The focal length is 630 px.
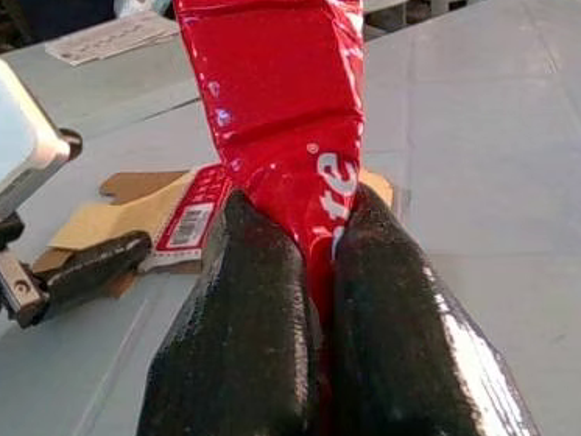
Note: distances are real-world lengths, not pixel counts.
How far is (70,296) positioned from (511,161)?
257 mm

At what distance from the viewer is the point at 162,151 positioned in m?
0.409

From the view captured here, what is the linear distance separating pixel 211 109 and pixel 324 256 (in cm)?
3.1

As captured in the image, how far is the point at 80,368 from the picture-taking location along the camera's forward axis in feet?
0.837

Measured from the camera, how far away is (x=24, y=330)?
0.902ft

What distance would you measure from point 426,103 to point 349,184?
38.6 cm

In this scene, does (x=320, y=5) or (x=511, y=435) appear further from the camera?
(x=320, y=5)

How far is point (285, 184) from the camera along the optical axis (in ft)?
0.278

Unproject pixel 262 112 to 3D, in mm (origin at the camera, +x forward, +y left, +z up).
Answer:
(92, 4, 15)

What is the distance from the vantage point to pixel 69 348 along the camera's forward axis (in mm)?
264

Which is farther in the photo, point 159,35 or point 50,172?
point 159,35

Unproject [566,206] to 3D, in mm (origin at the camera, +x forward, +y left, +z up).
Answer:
(334, -140, 7)

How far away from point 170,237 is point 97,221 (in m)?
0.048

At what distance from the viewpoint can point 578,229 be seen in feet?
1.038

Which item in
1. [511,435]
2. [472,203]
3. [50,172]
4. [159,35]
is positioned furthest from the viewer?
[159,35]

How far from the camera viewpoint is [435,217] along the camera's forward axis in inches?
13.10

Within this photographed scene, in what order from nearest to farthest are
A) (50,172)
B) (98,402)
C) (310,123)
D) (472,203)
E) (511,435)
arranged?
1. (511,435)
2. (310,123)
3. (50,172)
4. (98,402)
5. (472,203)

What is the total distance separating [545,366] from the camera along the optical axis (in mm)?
244

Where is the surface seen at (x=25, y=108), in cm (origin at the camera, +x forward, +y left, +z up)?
(18.4, 8.1, 3.3)

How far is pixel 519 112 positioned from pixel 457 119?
4.2 centimetres

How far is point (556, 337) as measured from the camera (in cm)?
25.6

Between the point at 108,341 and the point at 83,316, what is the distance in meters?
0.022

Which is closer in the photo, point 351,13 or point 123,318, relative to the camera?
point 351,13
